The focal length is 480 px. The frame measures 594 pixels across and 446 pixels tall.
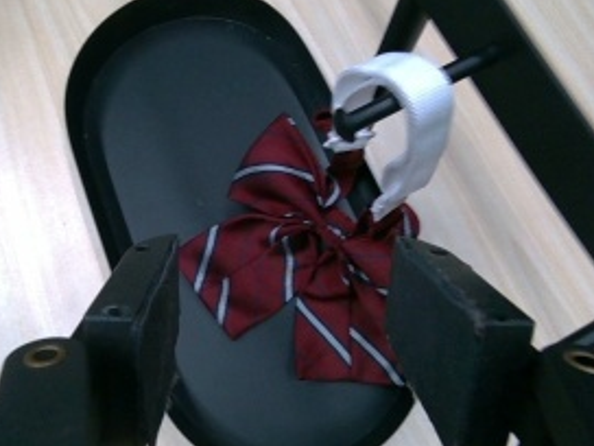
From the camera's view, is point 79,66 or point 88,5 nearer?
point 79,66

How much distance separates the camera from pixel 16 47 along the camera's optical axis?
0.310 metres

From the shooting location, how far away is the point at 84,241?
0.279 metres

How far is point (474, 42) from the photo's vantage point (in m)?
0.125

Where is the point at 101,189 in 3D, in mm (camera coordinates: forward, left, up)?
(287, 123, 21)

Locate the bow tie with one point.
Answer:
(300,270)

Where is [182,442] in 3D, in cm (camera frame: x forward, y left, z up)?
(25.5, 6.4, -12.3)

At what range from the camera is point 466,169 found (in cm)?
31.7

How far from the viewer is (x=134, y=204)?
0.938 ft

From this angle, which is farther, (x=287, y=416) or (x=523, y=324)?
(x=287, y=416)

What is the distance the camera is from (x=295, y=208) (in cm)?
25.9

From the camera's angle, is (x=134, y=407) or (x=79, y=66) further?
(x=79, y=66)

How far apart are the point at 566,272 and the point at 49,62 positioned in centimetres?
35.9

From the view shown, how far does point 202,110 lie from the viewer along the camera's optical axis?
1.007 feet

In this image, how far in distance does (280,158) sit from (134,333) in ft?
0.650

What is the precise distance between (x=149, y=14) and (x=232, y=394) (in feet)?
0.805

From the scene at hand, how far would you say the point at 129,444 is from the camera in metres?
0.071

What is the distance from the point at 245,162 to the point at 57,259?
12.9 centimetres
